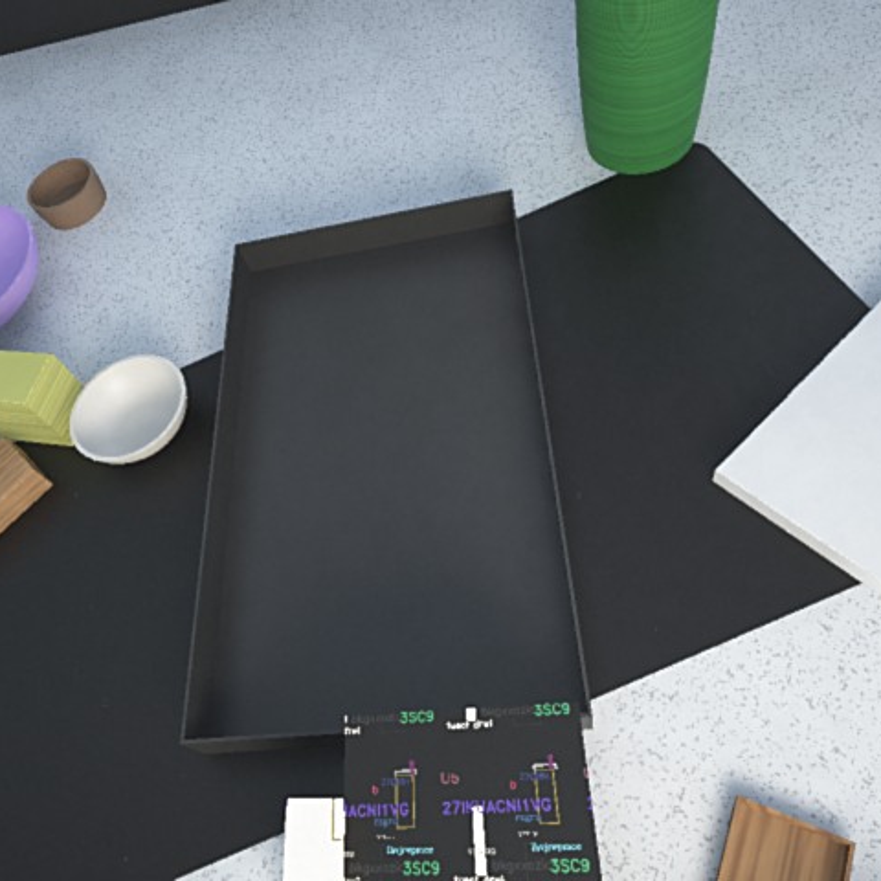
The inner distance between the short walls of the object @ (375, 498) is 38.3 cm.
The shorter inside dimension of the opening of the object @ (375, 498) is 22.2 cm.
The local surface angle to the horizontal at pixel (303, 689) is 0°.
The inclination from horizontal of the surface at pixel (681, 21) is 90°.
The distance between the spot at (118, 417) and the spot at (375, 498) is 22.8 cm.
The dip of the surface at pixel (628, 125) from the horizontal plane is 87°.
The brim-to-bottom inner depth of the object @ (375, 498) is 3.1 cm.
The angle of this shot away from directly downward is 32°.
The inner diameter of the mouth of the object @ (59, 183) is 6.3 cm.
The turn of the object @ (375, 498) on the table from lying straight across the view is 87°.
